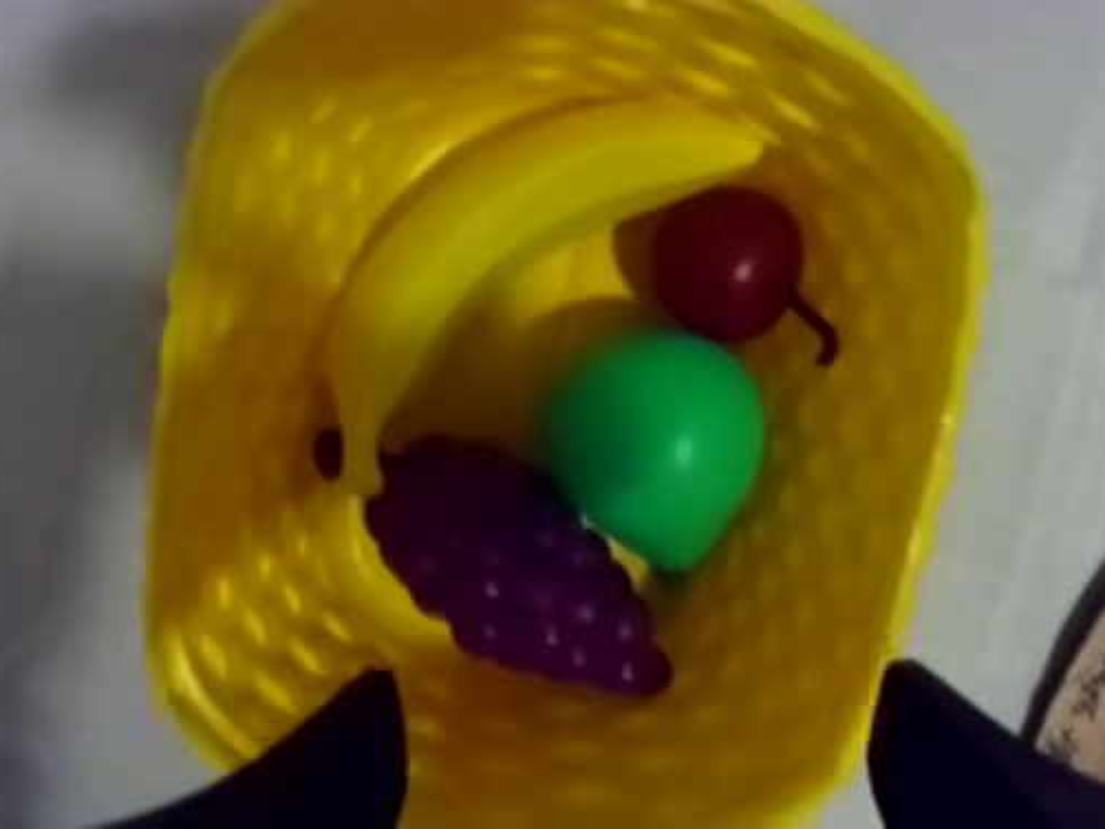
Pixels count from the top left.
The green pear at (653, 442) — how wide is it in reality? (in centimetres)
6.6 centimetres
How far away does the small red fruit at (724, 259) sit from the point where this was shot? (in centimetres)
24.6 centimetres
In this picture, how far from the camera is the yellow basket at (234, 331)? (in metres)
0.193 metres
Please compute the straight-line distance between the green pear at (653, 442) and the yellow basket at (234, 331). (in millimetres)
117 millimetres
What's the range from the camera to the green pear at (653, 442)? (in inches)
9.5 inches
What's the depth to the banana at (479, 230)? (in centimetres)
23.9 centimetres
